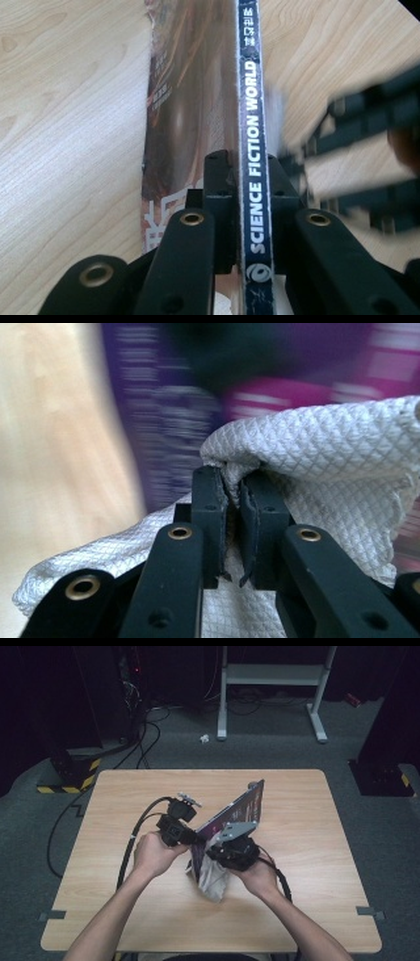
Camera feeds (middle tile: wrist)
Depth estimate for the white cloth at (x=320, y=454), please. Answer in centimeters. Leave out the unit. 7.9
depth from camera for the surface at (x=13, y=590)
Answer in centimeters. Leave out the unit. 18.7
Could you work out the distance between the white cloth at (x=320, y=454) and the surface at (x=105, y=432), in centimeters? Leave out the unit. 22.3
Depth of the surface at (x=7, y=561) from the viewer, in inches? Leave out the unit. 7.8
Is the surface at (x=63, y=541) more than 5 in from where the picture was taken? Yep
